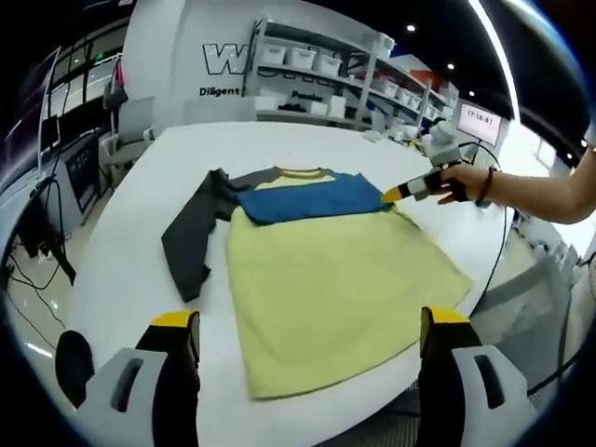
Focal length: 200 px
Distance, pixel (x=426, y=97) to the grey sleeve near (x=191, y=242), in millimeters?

Approx. 4076mm.

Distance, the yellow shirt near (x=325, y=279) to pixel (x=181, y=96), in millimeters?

Approx. 2706mm.

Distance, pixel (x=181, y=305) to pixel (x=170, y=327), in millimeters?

Approx. 124mm.

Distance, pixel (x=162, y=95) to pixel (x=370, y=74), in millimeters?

Approx. 2643mm.

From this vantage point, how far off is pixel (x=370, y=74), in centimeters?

Approx. 198.2cm.

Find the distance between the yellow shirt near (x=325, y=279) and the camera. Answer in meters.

Approx. 0.232m.

